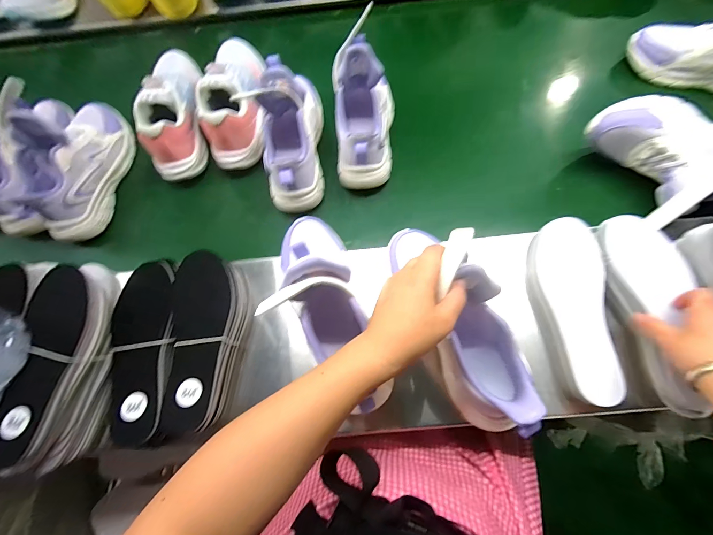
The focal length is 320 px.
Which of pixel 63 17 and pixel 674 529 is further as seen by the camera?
pixel 674 529

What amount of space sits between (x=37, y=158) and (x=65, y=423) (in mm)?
398

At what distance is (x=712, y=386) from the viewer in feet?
0.91

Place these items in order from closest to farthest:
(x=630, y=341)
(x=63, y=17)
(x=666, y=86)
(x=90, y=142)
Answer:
(x=630, y=341)
(x=90, y=142)
(x=666, y=86)
(x=63, y=17)

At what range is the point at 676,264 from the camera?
0.39 metres

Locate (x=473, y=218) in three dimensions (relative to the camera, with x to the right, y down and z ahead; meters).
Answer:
(0.192, -0.081, 0.527)

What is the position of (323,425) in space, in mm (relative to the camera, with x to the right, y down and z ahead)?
(-24, 118, 239)

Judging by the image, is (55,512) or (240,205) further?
(55,512)

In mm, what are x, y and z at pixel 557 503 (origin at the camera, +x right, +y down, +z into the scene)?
(613, 719, 977)

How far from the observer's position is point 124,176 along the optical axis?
0.56 m

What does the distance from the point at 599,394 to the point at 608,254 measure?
0.568ft

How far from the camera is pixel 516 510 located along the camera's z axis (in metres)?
0.38

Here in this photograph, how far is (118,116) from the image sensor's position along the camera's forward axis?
0.57m

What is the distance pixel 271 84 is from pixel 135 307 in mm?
350

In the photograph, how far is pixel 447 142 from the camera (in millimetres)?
542

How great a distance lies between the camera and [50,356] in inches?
14.76

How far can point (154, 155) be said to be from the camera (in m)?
0.51

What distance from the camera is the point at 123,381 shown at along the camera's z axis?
38.0 centimetres

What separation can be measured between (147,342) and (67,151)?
33.0 centimetres

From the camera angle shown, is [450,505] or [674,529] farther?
[674,529]

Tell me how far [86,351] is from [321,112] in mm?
489

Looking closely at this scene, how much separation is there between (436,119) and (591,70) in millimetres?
313

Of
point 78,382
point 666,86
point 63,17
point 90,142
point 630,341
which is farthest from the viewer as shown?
point 63,17
